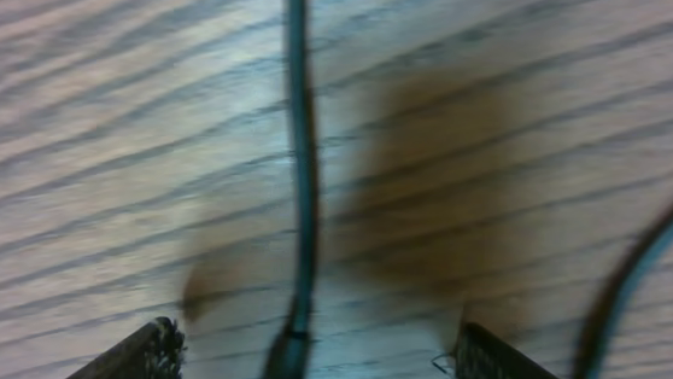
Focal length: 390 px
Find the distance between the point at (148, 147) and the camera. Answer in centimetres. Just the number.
9.5
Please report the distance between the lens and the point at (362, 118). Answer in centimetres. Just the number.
9.0
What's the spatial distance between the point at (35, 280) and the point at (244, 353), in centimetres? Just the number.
6.2
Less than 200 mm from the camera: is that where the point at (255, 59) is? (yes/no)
yes
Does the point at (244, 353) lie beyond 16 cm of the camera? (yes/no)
no
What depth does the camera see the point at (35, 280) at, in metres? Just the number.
0.106
